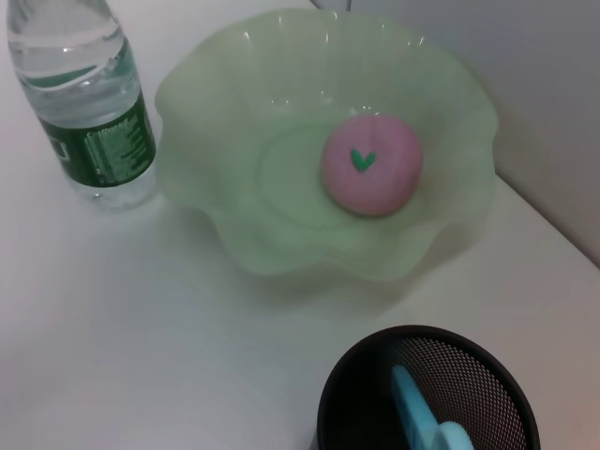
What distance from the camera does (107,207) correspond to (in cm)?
36.9

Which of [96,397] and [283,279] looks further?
[283,279]

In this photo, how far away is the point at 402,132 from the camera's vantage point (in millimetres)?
357

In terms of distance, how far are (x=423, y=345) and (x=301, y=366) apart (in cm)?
10.6

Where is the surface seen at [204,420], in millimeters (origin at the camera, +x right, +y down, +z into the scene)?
(-55, 104, 307)

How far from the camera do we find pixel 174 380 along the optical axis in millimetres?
317

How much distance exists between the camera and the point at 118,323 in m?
0.333

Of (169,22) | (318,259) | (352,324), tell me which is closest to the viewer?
(318,259)

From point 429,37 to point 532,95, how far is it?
89mm

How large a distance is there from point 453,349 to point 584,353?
149 mm

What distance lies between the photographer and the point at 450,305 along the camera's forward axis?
351 mm

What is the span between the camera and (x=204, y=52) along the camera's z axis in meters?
0.376

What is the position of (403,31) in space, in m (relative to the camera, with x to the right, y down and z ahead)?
(0.068, -0.137, 0.401)

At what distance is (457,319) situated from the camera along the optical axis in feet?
1.135

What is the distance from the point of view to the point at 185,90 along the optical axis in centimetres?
36.2

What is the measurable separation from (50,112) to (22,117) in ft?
0.447

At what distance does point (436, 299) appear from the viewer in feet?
1.156

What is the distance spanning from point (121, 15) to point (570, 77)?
1.156ft

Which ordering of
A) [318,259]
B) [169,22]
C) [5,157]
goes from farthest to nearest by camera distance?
1. [169,22]
2. [5,157]
3. [318,259]

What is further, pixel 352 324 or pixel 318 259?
pixel 352 324

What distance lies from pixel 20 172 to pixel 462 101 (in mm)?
300

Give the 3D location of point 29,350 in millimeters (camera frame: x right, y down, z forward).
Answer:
(-156, 70, 322)

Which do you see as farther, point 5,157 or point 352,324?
point 5,157
